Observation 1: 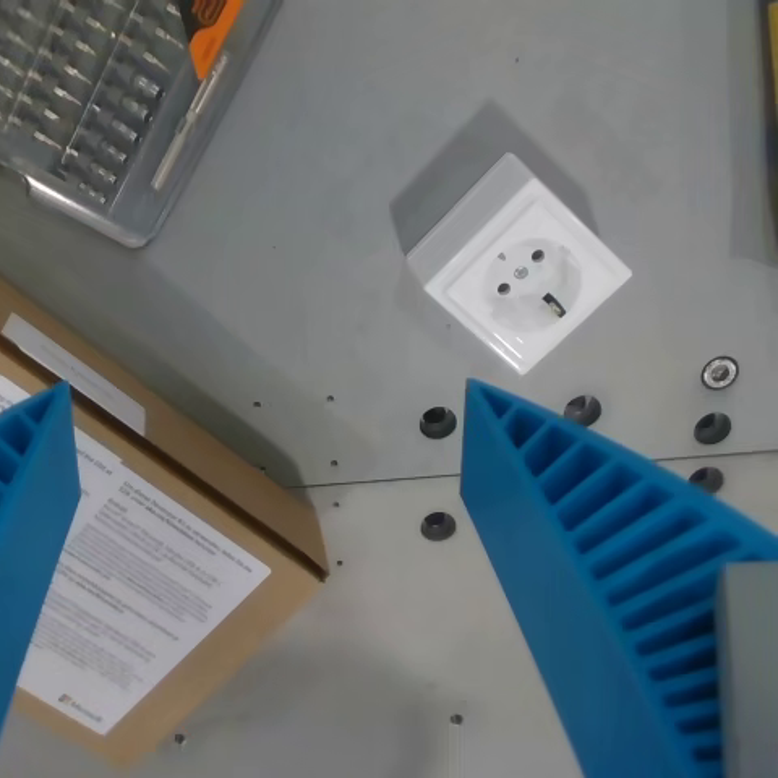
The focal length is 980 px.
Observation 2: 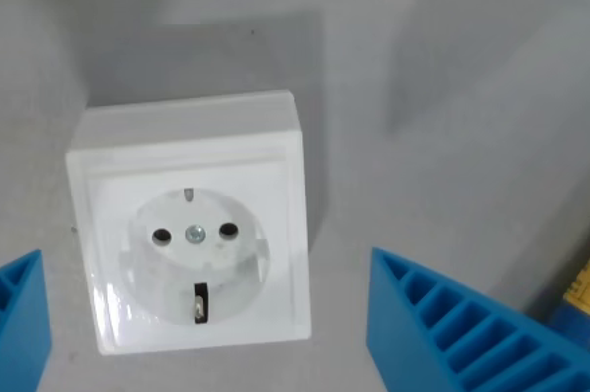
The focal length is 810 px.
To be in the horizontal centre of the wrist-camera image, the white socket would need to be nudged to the right.
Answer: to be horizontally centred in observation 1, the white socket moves left.
